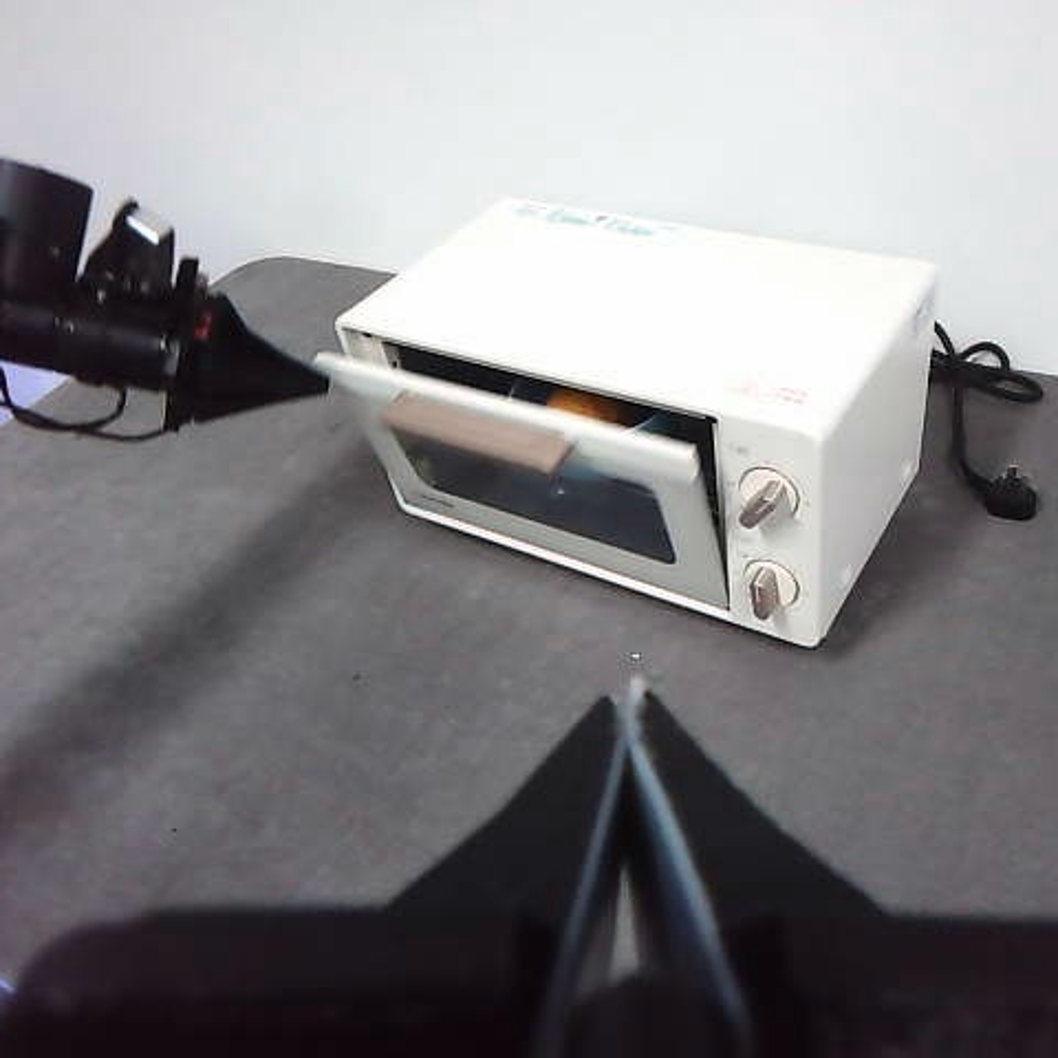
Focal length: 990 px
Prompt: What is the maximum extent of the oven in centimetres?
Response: 41.3 cm

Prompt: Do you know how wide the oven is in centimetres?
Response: 26.4 cm

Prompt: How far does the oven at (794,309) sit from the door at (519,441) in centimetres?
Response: 19.4 cm

